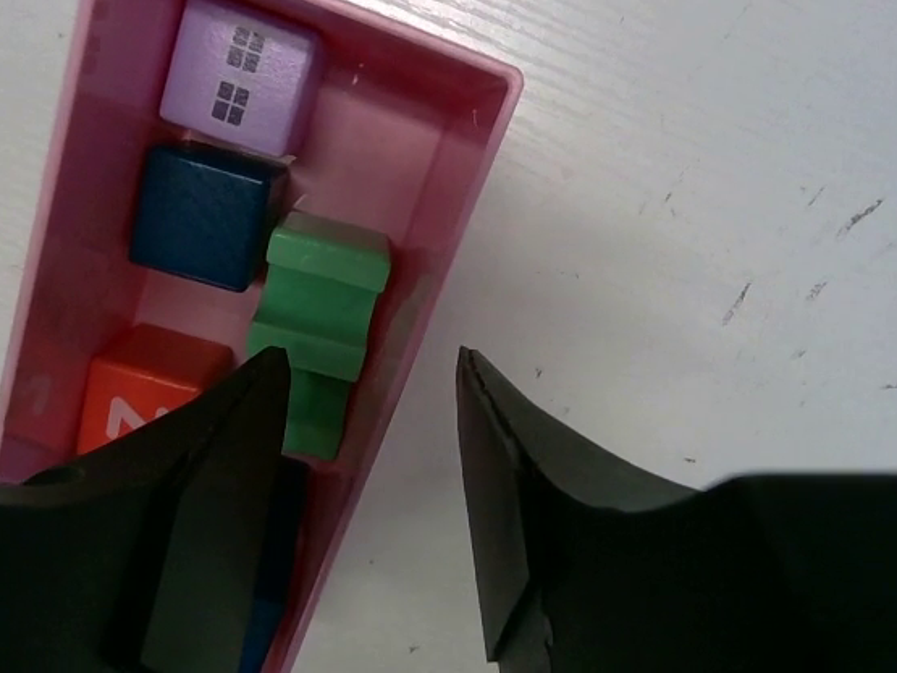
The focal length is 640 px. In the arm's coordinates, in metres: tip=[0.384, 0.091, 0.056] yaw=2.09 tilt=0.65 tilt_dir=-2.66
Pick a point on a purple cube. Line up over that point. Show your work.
Purple cube: at (244, 73)
Where the gripper would land: (371, 364)
Gap right in the picture ≈ -0.028 m
Gap up in the picture ≈ 0.066 m
Picture right, in the arm's axes = (cos(yaw), sin(yaw)) = (cos(2.09), sin(2.09)) = (-0.496, 0.868)
Picture up, in the arm's axes = (-sin(yaw), cos(yaw)) = (-0.868, -0.496)
Move = gap right · picture right + gap up · picture up = -0.028 · (-0.496, 0.868) + 0.066 · (-0.868, -0.496) = (-0.043, -0.057) m
Target = tip + move = (0.384, 0.091) + (-0.043, -0.057) = (0.341, 0.034) m
Length of the move = √((-0.043)² + (-0.057)²) = 0.071 m
Lined up before the move (within 0.02 m)? 0.071 ≥ 0.02, so no
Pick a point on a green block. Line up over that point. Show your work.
Green block: at (317, 410)
Where the gripper would land: (371, 364)
Gap right in the picture ≈ -0.015 m
Gap up in the picture ≈ -0.018 m
Picture right, in the arm's axes = (cos(yaw), sin(yaw)) = (cos(2.09), sin(2.09)) = (-0.496, 0.868)
Picture up, in the arm's axes = (-sin(yaw), cos(yaw)) = (-0.868, -0.496)
Move = gap right · picture right + gap up · picture up = -0.015 · (-0.496, 0.868) + (-0.018) · (-0.868, -0.496) = (0.023, -0.004) m
Target = tip + move = (0.384, 0.091) + (0.023, -0.004) = (0.407, 0.087) m
Length of the move = √(0.023² + (-0.004)²) = 0.023 m
Lined up before the move (within 0.02 m)? 0.023 ≥ 0.02, so no
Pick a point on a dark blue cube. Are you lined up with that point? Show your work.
Dark blue cube: at (209, 199)
Where the gripper would land: (371, 364)
Gap right in the picture ≈ -0.039 m
Gap up in the picture ≈ 0.037 m
Picture right, in the arm's axes = (cos(yaw), sin(yaw)) = (cos(2.09), sin(2.09)) = (-0.496, 0.868)
Picture up, in the arm's axes = (-sin(yaw), cos(yaw)) = (-0.868, -0.496)
Move = gap right · picture right + gap up · picture up = -0.039 · (-0.496, 0.868) + 0.037 · (-0.868, -0.496) = (-0.013, -0.052) m
Target = tip + move = (0.384, 0.091) + (-0.013, -0.052) = (0.371, 0.039) m
Length of the move = √((-0.013)² + (-0.052)²) = 0.054 m
Lined up (within 0.02 m)? 0.054 ≥ 0.02, so no
